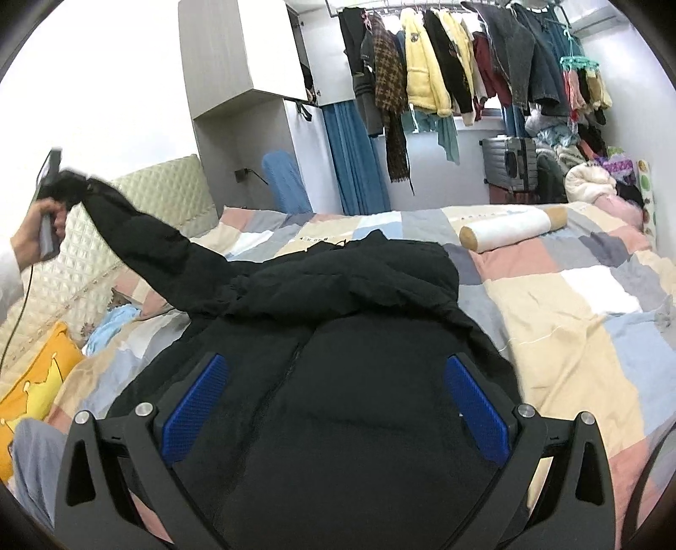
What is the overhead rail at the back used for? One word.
Hanging
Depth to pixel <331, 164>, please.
2.08 metres
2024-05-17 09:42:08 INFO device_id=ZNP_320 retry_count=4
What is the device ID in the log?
The device ID is ZNP_320.
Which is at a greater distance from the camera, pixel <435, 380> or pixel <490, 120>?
pixel <490, 120>
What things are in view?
A bed with a patchwork cover, a black jacket, hanging clothes, a suitcase, a white roll, a yellow cushion, cabinets and a hand holding a gripper.
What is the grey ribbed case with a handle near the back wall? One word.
Suitcase
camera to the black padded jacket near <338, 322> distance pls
0.38 metres
